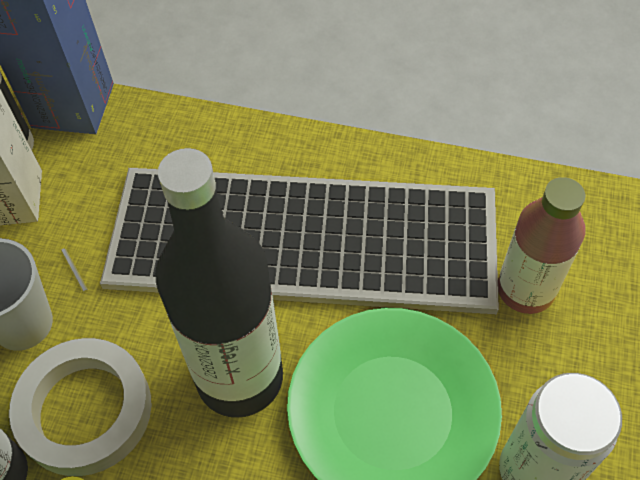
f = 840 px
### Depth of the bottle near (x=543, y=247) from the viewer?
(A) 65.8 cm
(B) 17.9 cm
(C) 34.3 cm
(A) 65.8 cm

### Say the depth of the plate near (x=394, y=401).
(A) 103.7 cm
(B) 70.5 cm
(B) 70.5 cm

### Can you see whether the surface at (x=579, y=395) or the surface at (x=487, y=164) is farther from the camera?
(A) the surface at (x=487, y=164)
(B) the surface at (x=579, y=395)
(A) the surface at (x=487, y=164)

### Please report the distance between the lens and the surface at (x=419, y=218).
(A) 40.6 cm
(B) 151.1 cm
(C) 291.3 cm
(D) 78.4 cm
(D) 78.4 cm

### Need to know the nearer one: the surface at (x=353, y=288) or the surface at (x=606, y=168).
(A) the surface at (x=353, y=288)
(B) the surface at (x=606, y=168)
(A) the surface at (x=353, y=288)

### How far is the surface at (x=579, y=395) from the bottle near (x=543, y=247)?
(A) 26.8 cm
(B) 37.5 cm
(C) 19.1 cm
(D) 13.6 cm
(D) 13.6 cm

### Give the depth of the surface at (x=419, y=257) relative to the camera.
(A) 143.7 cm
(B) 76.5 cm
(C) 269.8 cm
(B) 76.5 cm

